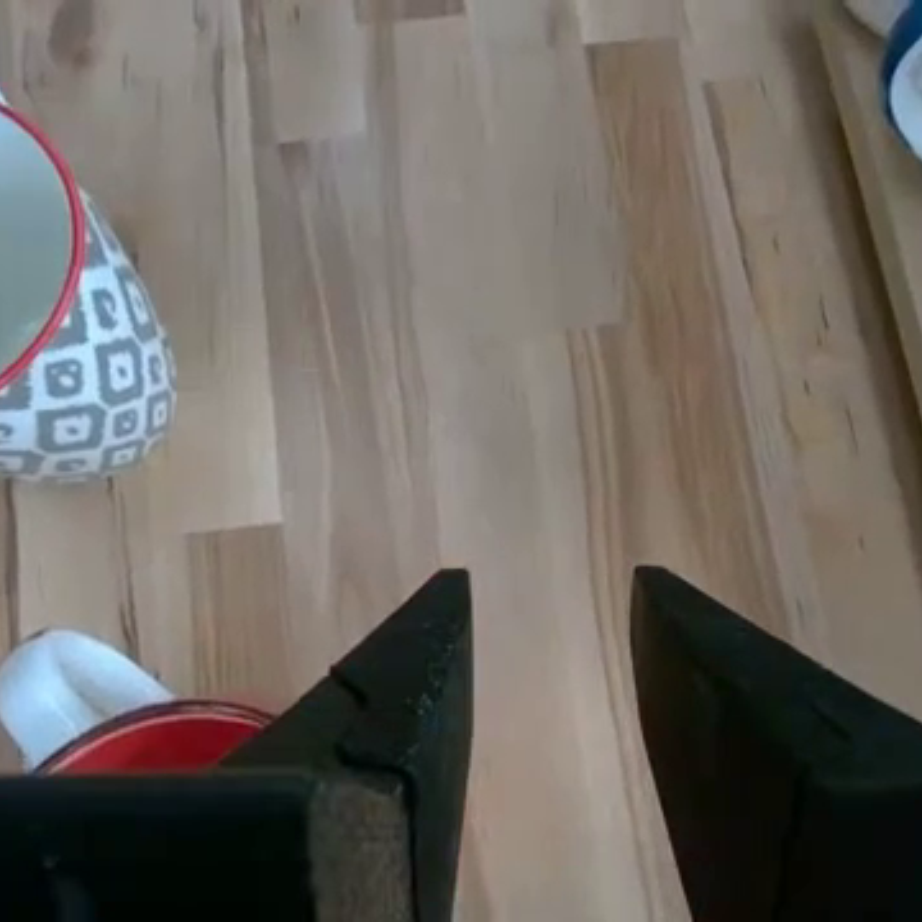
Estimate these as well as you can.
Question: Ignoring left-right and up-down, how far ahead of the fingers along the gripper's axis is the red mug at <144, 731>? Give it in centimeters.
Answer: 4.1 cm.

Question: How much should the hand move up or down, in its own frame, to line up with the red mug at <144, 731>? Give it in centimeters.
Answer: Down: 5.3 cm.

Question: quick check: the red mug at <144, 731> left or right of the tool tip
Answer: Left.

